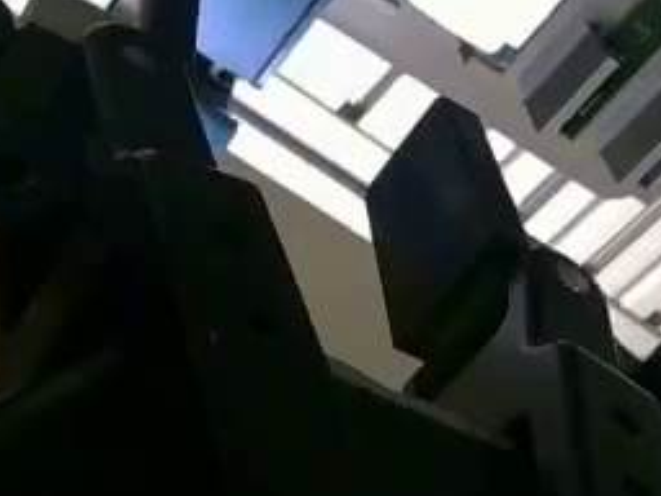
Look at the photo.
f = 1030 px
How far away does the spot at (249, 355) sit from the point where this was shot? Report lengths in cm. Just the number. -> 8.0
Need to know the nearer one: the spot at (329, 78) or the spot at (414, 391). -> spot at (414, 391)
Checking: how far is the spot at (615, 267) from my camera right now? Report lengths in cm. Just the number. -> 40.8
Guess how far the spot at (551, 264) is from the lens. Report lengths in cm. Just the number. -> 12.6
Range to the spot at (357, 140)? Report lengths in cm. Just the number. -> 36.8
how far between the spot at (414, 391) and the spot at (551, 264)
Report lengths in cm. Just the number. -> 2.2
